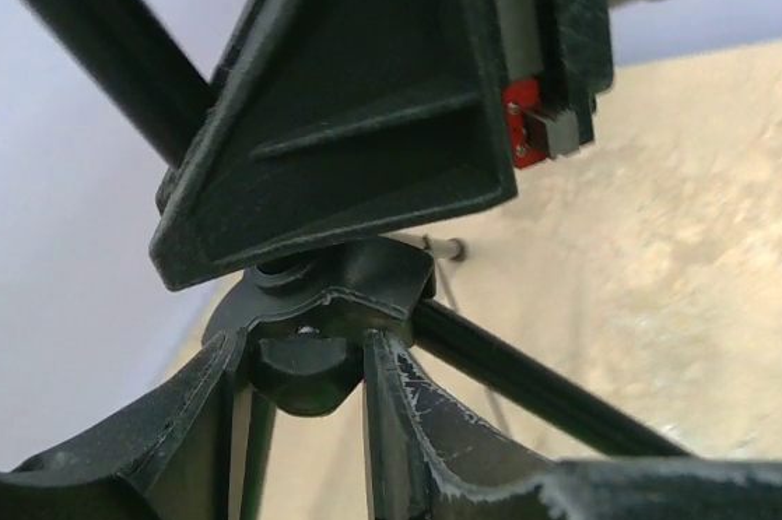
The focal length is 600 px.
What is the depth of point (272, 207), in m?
0.13
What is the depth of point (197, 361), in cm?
12.2
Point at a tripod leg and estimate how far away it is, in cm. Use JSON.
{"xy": [449, 336], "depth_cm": 14.4}
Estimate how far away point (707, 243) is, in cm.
38.2
